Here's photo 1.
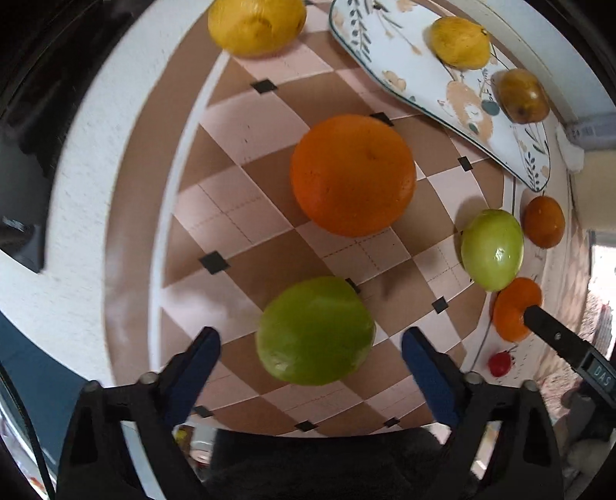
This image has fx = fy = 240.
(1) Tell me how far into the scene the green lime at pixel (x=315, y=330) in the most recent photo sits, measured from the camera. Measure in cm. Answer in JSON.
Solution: {"answer_cm": 10.4}
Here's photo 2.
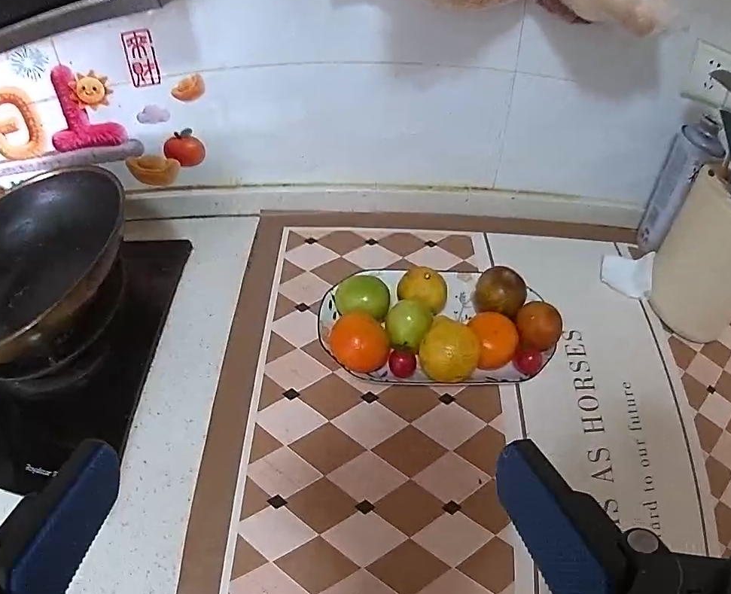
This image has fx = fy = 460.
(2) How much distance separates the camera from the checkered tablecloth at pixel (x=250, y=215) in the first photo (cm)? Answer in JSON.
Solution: {"answer_cm": 13.4}
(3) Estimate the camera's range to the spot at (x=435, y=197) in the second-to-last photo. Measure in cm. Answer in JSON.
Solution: {"answer_cm": 15.3}
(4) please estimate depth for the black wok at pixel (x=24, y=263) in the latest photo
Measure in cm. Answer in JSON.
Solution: {"answer_cm": 51.5}
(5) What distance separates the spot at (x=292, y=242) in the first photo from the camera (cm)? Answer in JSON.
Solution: {"answer_cm": 14.0}
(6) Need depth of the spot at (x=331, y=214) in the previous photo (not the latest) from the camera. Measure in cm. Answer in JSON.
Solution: {"answer_cm": 10.3}
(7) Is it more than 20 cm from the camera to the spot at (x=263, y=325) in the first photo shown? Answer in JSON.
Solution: {"answer": false}
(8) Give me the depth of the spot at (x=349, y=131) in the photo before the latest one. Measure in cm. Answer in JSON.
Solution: {"answer_cm": 9.4}
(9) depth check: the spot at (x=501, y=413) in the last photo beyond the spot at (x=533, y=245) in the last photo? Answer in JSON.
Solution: {"answer": false}
